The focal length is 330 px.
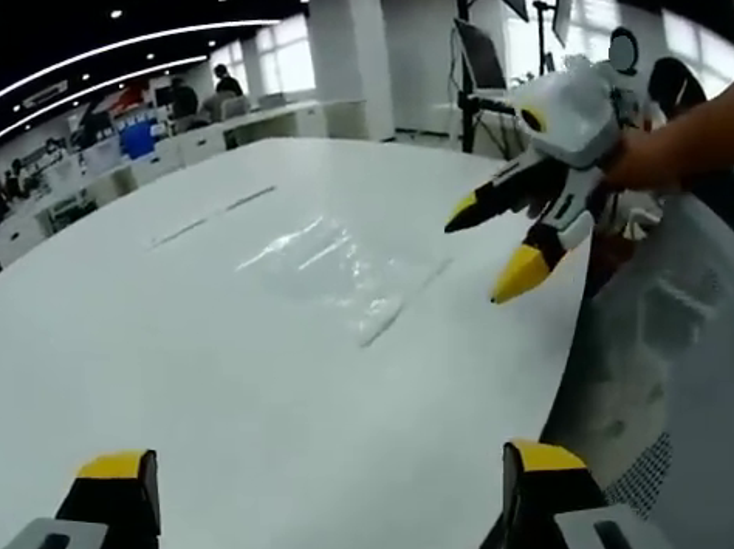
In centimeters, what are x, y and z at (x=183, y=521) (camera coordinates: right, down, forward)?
(-10.0, 14.0, 12.3)

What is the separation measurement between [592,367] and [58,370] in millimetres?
478

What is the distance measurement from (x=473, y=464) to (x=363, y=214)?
30.3cm

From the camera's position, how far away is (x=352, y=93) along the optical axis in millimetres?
3805

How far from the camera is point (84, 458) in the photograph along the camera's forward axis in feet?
0.467

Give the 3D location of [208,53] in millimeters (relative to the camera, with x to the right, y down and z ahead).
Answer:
(-2689, -4142, 4451)

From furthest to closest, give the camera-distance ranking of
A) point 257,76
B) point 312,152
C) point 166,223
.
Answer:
point 257,76
point 312,152
point 166,223

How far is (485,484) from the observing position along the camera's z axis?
14.4 centimetres

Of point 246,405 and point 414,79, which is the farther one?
point 414,79

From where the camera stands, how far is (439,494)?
0.470 ft

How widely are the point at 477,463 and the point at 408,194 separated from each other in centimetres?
35.0

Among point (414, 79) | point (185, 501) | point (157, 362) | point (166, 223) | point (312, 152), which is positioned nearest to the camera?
point (185, 501)

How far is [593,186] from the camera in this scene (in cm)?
18.0

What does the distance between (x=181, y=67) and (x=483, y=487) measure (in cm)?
645.3

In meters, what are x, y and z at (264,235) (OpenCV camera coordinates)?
(-0.119, -0.046, 0.367)

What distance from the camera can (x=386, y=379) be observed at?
206mm

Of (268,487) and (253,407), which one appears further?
(253,407)

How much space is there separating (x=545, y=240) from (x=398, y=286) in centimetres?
13.4

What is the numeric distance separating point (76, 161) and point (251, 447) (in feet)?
8.090

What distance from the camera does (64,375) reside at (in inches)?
7.98

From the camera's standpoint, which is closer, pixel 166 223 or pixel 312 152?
pixel 166 223

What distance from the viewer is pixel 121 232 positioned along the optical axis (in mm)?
436

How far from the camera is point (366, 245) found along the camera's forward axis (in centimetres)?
33.5
